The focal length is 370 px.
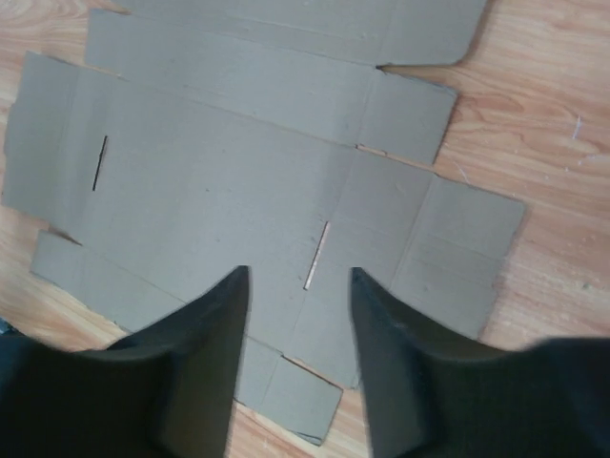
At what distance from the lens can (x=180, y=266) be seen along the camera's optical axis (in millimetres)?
352

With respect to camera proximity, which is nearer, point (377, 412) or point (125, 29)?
point (377, 412)

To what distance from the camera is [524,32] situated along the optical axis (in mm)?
241

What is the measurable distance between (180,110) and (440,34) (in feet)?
0.754

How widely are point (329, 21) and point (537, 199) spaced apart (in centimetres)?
20.2

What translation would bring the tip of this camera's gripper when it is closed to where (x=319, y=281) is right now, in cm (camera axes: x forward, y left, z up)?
(15.2, -2.0, -2.4)

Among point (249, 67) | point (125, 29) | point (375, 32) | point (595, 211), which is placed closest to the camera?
point (595, 211)

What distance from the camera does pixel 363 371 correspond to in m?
0.117

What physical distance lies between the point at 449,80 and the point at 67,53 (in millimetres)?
395

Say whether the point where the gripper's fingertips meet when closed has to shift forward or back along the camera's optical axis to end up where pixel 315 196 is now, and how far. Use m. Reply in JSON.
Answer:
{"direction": "forward", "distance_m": 0.150}

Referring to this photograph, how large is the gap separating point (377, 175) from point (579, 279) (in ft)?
0.486

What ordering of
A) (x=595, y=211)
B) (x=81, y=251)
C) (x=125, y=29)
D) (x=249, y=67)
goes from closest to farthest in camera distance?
(x=595, y=211) → (x=249, y=67) → (x=125, y=29) → (x=81, y=251)

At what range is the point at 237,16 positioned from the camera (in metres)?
0.319

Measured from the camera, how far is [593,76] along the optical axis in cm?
22.9

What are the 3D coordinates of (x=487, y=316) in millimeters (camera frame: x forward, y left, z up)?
(256, -129, -62)

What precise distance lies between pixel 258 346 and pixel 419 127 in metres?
0.223

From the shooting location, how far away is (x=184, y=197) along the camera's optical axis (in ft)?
1.138

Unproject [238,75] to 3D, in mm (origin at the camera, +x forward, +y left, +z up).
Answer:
(321, 55, 131)

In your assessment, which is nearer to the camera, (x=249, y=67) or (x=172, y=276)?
(x=249, y=67)

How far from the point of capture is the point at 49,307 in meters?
0.427

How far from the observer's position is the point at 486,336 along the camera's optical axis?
257 mm

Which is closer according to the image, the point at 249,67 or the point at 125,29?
the point at 249,67

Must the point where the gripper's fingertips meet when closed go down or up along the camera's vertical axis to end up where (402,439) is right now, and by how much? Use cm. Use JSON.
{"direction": "down", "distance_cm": 2.4}

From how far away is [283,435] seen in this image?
32.0 cm

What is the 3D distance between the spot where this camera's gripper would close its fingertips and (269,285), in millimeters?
173

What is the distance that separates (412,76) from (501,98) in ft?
0.206

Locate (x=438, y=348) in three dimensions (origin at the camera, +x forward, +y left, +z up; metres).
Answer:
(0.071, -0.026, -0.023)
